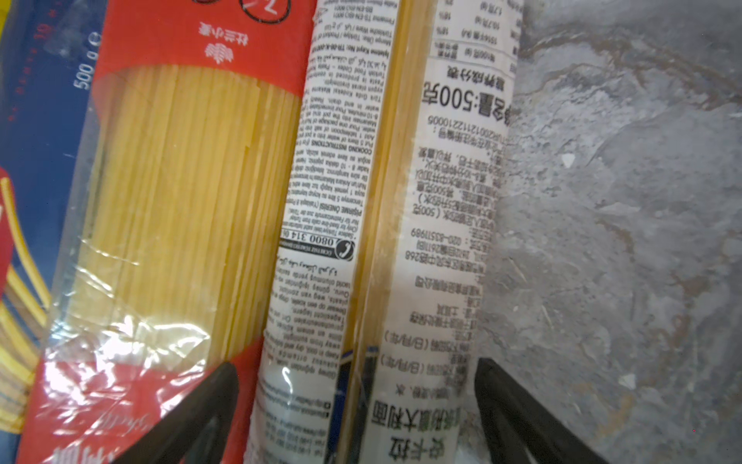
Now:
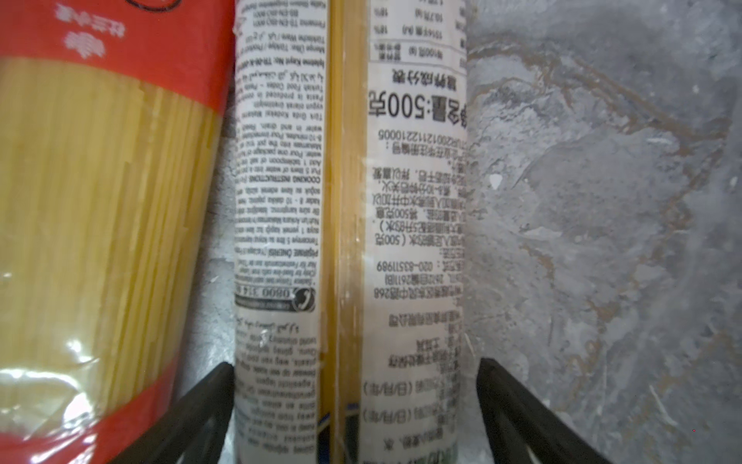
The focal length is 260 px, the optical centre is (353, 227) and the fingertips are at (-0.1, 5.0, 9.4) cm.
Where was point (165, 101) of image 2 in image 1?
[275, 97]
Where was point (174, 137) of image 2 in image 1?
[281, 125]
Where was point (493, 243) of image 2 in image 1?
[568, 218]
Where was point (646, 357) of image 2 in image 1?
[740, 333]
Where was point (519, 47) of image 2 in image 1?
[588, 35]
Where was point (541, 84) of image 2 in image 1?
[612, 67]
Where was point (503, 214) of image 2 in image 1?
[577, 191]
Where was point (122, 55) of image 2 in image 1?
[245, 60]
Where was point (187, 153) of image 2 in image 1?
[289, 139]
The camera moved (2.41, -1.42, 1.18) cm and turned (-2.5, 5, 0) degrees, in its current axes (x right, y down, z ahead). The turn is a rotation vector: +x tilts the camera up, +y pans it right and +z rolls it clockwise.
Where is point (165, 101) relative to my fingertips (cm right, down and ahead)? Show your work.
Same point in image 1: (275, 97)
Lens distortion: small
Without the rotation = (275, 97) rotated by (2.5, -5, 0) degrees = (247, 78)
Disparity in x = 247 - 165 = 82 px
Pixels from centre = 247 - 353 = -106 px
Depth = (focal length * move right - pixels from centre * move ahead) / disparity = (260 * 2.41 - (-106) * 1.18) / 82 = (626.6 - (-125.08)) / 82 = 751.68 / 82 = 9.2 cm
Right of the camera ~ -6.6 cm
Down from the camera ~ -4.2 cm
Offset = (right, down, depth) - fingertips = (-6.6, -4.2, 9.2) - (-0.1, 5.0, 9.4) = (-6.5, -9.2, -0.2) cm
Would the fingertips close on that exact spot? no
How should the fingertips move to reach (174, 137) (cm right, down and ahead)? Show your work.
Same point in image 1: (281, 125)
Lens distortion: small
Without the rotation = (281, 125) rotated by (2.5, -5, 0) degrees = (254, 108)
Disparity in x = 254 - 174 = 80 px
Pixels from centre = 254 - 353 = -99 px
Depth = (focal length * move right - pixels from centre * move ahead) / disparity = (260 * 2.41 - (-99) * 1.18) / 80 = (626.6 - (-116.82)) / 80 = 743.42 / 80 = 9.3 cm
Right of the camera ~ -6.4 cm
Down from the camera ~ -3.0 cm
Offset = (right, down, depth) - fingertips = (-6.4, -3.0, 9.3) - (-0.1, 5.0, 9.4) = (-6.3, -8.0, -0.1) cm
Would the fingertips close on that exact spot? no
